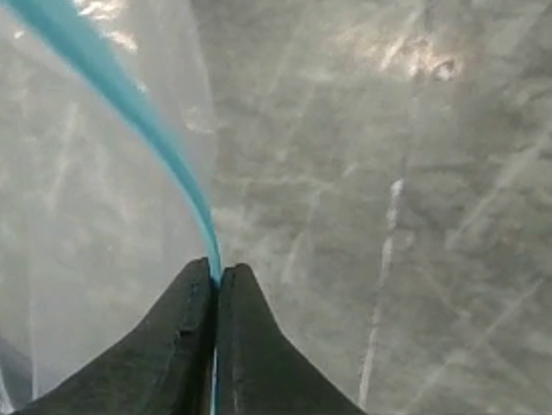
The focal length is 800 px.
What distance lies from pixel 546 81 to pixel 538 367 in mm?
97

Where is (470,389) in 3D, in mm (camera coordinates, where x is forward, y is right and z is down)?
(289, 69, 65)

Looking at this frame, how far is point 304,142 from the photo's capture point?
0.30m

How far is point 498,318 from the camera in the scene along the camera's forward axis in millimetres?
271

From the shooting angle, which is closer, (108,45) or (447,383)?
(447,383)

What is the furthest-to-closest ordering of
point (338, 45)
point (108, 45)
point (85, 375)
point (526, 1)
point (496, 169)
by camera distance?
point (108, 45) → point (338, 45) → point (496, 169) → point (526, 1) → point (85, 375)

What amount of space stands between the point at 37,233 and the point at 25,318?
0.07 metres

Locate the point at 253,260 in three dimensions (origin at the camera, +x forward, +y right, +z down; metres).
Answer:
(0.335, -0.010, 0.022)

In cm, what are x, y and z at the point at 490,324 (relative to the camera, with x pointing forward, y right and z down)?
(27.3, 7.2, 4.0)

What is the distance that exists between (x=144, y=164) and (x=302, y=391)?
0.28m

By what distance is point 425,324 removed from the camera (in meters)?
0.29

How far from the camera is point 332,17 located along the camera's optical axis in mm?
269

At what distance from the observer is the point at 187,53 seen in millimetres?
317

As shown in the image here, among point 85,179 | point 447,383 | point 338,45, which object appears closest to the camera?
point 338,45

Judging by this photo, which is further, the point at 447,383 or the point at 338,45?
the point at 447,383

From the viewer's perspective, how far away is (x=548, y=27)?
0.742ft

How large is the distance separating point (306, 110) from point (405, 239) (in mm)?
59

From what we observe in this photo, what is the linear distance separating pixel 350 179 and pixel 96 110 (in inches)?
5.51

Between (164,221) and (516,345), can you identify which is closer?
(516,345)

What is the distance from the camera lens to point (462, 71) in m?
0.25

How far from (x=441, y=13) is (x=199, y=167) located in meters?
0.13

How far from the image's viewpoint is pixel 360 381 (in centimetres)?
32.2

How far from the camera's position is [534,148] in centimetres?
24.2
